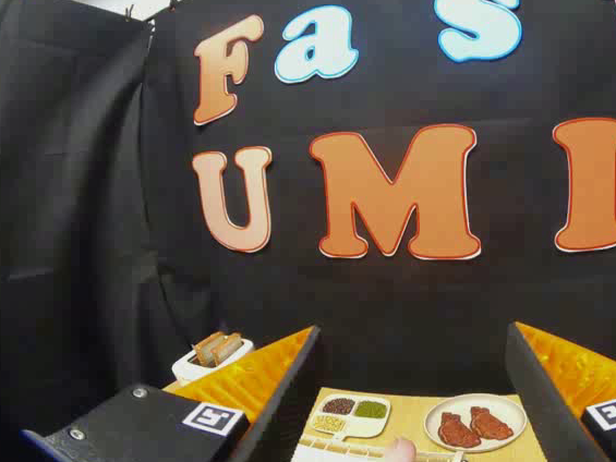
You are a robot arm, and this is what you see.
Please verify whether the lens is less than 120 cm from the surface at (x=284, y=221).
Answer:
Yep
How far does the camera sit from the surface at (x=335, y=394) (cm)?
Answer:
It's 75.7 cm away.
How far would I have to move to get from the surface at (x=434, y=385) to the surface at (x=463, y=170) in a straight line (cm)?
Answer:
Roughly 58.6 cm in a straight line.
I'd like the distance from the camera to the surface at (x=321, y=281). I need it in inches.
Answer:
It's about 32.8 in away.
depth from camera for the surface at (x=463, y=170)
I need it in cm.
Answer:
61.4 cm.
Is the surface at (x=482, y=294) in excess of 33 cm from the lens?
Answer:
Yep
